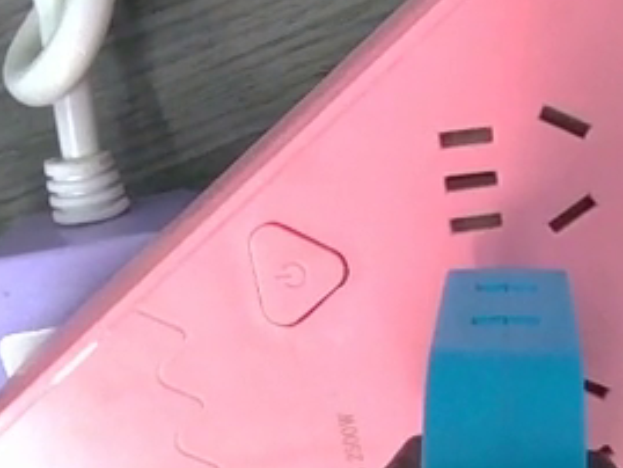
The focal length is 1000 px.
[request] Camera-wise, the point at (167, 19) or the point at (272, 397), which is closer? Answer in a sentence.
[reply] I'd say the point at (272, 397).
[request] Where along the depth axis is the point at (371, 91), counting from the camera? Tell me briefly.
[reply] Approximately 14.2 centimeters.
[request] Out of the point at (582, 283) and the point at (107, 89), which one is the farther away? Answer in a sentence.
[reply] That's the point at (107, 89).
